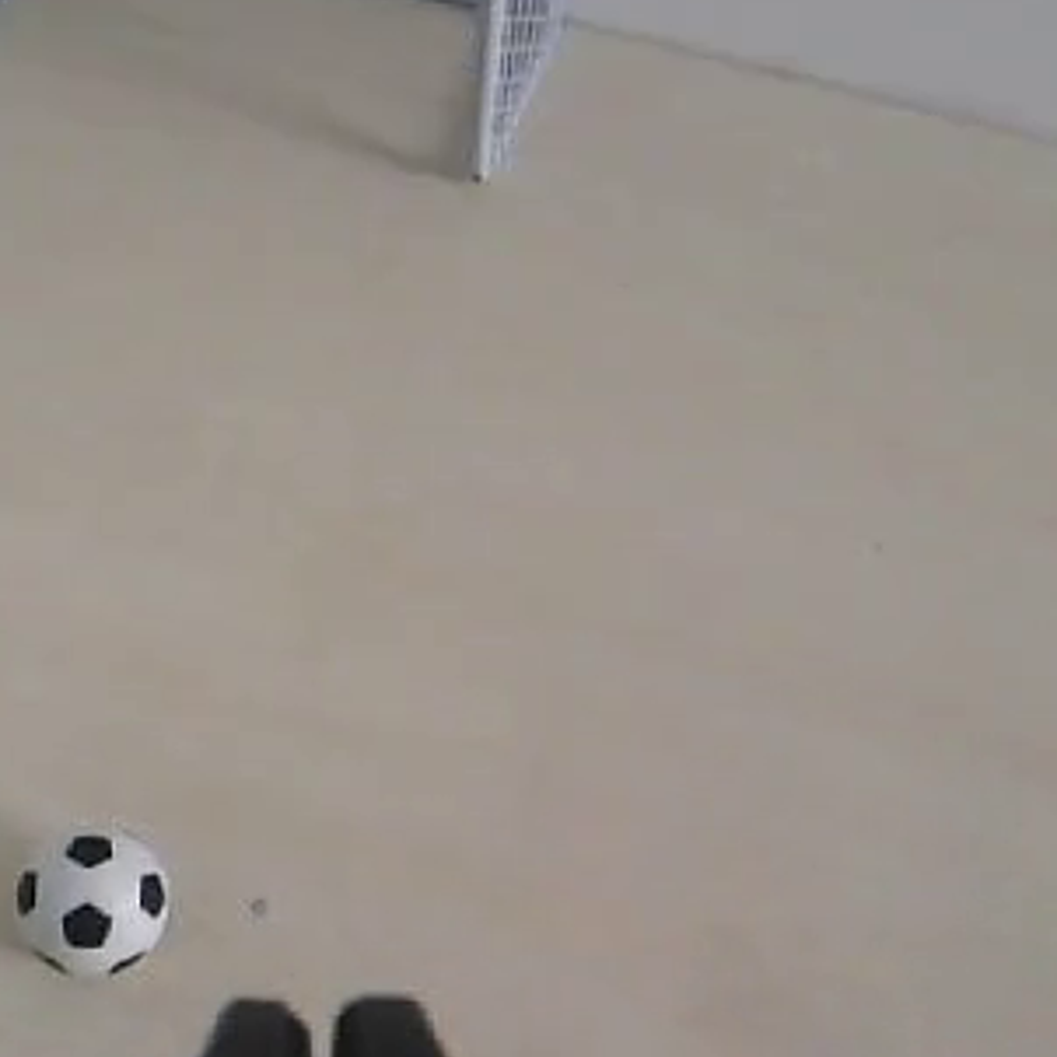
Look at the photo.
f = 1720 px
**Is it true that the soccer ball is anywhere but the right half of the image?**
Yes.

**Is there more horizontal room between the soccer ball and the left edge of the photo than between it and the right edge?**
No.

